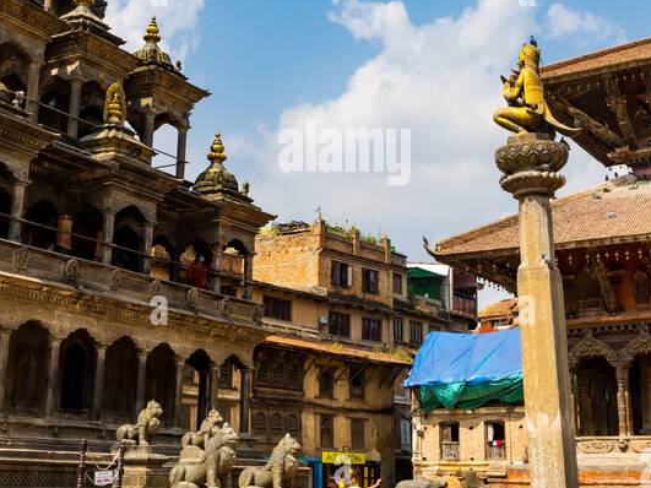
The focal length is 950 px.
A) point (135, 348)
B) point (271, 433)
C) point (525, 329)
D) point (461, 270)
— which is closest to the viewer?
point (525, 329)

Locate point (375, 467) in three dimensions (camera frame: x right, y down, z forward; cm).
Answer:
(291, 1283, 5499)

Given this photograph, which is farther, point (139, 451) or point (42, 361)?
point (42, 361)

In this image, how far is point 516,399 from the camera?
45749mm

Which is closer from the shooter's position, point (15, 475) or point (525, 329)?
point (525, 329)

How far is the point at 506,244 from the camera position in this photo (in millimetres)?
25548

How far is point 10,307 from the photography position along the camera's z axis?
27.8 metres

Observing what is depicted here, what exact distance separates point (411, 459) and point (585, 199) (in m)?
31.7

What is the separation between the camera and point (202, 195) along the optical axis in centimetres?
3712

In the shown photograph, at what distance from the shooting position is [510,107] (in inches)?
598

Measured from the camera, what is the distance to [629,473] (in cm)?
2326

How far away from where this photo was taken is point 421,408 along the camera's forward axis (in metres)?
49.7

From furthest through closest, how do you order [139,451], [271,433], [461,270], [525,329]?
[271,433] > [461,270] > [139,451] > [525,329]

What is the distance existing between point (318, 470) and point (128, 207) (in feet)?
73.3

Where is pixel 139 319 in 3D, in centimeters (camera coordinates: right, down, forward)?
(-620, 250, 3187)

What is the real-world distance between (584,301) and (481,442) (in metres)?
26.4

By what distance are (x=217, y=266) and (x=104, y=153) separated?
6.77 m

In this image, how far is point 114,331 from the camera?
31083mm

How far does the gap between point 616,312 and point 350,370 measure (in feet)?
98.5

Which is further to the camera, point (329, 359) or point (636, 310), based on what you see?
point (329, 359)

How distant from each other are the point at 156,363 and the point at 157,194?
6.13m

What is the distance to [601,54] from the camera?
2826cm

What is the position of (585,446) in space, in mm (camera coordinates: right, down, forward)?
(6653, 5175, 24325)
